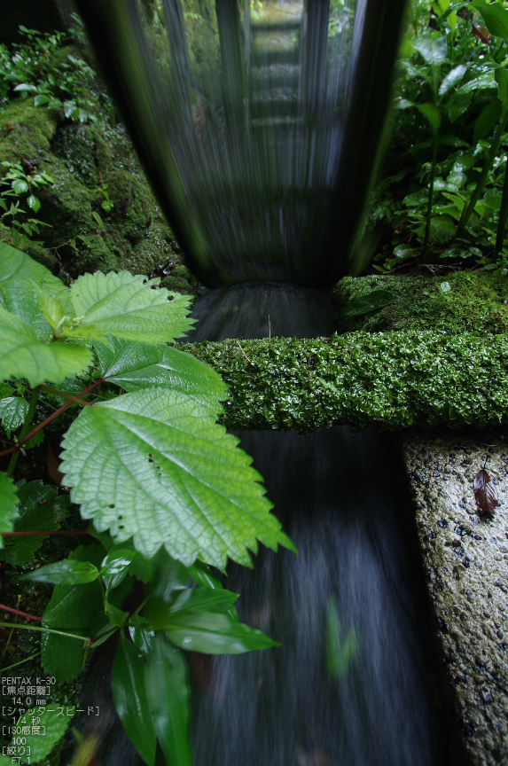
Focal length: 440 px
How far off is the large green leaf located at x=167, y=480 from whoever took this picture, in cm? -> around 20.6 cm
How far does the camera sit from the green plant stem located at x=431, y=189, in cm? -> around 64.4 cm
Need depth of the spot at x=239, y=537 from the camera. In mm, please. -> around 199 mm
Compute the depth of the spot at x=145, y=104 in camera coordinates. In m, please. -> around 0.641 m
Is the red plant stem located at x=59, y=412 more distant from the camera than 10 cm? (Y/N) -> Y
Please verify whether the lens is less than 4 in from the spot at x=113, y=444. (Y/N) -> N
